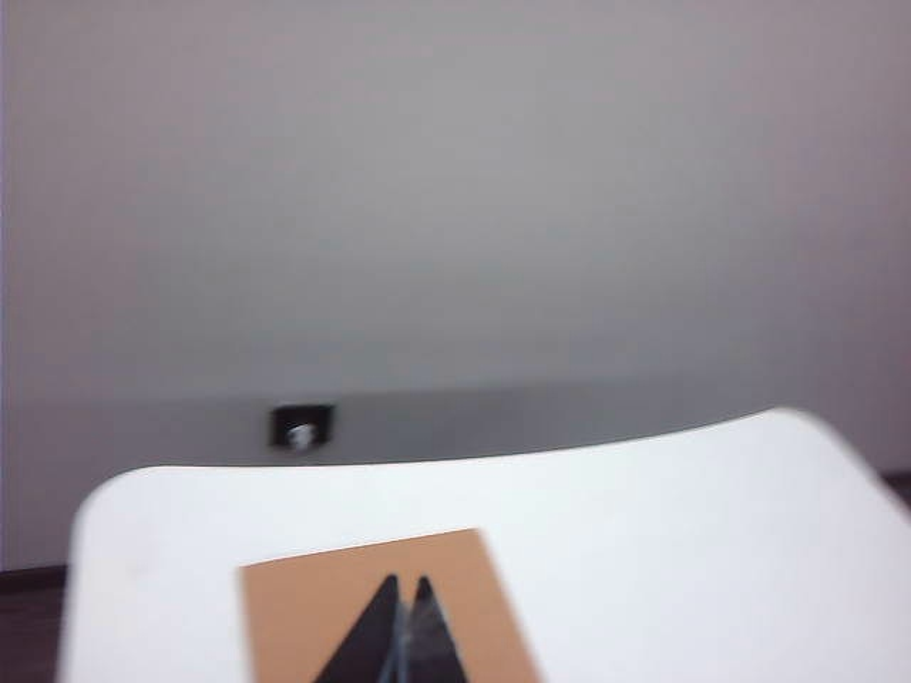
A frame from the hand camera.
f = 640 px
Q: Determine the vertical component, in the gripper camera image, of the notebook at pixel 301,613's offset from the gripper's pointing line. Use cm.
A: Roughly 28.7 centimetres down.
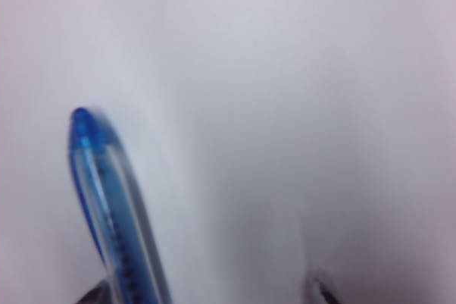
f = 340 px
Q: Determine the vertical component, in the gripper camera image, of the pen's offset from the gripper's pointing line. Use cm.
A: Roughly 1.7 centimetres up.
